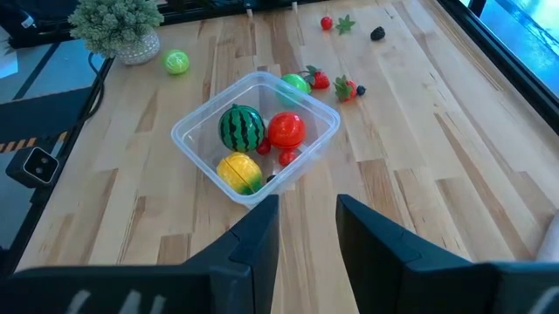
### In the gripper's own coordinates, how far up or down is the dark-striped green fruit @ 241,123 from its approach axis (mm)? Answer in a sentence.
The gripper's vertical error to the dark-striped green fruit @ 241,123, expressed in its own frame, is 31 mm down.

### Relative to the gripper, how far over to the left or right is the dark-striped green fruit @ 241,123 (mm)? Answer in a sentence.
The lateral shift required before the jaws line up with the dark-striped green fruit @ 241,123 is 66 mm to the left.

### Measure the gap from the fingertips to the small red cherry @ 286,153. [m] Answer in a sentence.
The distance separating the small red cherry @ 286,153 from the fingertips is 0.280 m.

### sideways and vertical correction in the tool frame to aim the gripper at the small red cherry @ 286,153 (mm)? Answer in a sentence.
Aligning the claw with the small red cherry @ 286,153 in the end effector's frame takes 7 mm to the left and 75 mm down.

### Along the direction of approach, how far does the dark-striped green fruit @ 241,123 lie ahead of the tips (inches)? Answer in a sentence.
Measured along the approach axis, the fingertips are short of the dark-striped green fruit @ 241,123 by 10.4 in.

